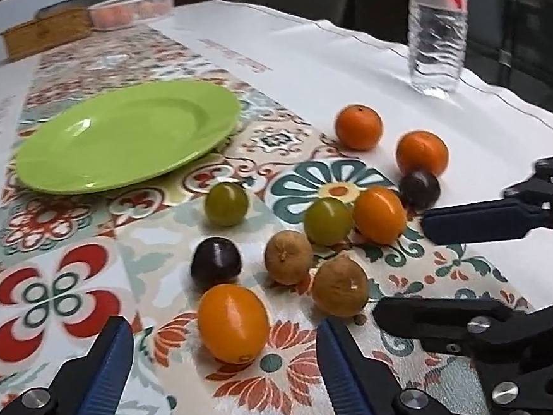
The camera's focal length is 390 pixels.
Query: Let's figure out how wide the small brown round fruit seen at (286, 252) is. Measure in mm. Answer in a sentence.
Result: The small brown round fruit seen at (286, 252) is approximately 25 mm in width.
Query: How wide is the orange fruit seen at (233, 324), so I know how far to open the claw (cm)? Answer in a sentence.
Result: The real width of the orange fruit seen at (233, 324) is roughly 3.1 cm.
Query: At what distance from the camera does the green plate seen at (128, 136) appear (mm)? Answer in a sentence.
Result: The green plate seen at (128, 136) is at a depth of 356 mm.
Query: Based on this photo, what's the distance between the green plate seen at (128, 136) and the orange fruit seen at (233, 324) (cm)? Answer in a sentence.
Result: The distance of the green plate seen at (128, 136) from the orange fruit seen at (233, 324) is about 25.3 cm.
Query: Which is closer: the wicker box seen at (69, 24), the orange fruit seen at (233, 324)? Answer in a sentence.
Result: In the comparison between the wicker box seen at (69, 24) and the orange fruit seen at (233, 324), the closer to the camera is the orange fruit.
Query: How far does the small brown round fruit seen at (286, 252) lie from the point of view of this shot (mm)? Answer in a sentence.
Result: Looking through the camera, the small brown round fruit seen at (286, 252) is about 189 mm away.
